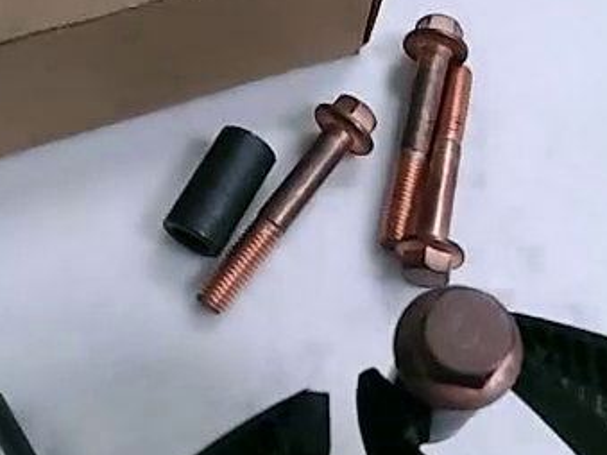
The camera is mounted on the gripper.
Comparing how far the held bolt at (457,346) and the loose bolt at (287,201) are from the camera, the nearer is the held bolt.
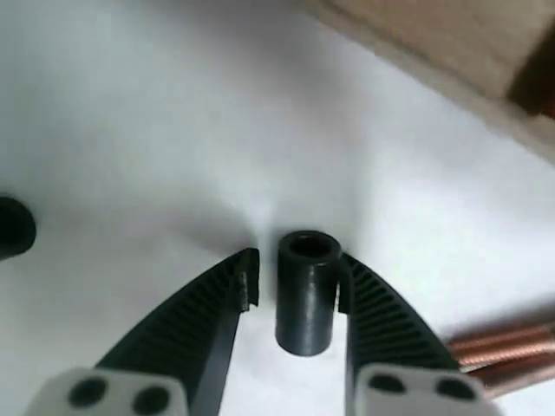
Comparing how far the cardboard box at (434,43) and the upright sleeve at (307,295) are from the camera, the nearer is the cardboard box.
